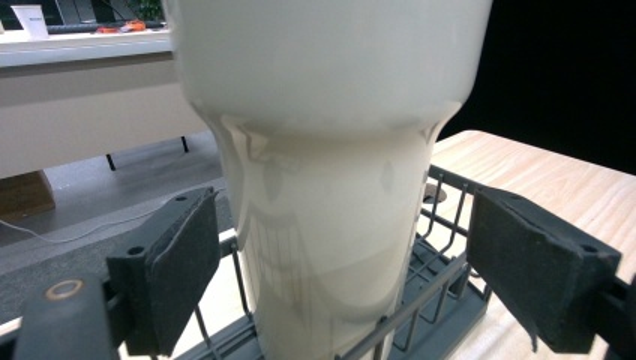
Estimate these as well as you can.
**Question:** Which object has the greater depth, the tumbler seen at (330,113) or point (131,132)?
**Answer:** point (131,132)

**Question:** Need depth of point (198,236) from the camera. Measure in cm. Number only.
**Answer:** 8.7

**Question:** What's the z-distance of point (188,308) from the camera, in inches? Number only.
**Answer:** 3.2

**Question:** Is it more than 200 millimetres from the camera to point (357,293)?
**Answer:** No

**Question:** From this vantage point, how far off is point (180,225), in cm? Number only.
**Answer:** 7.9

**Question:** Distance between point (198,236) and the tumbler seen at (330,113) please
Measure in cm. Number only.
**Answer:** 4.8

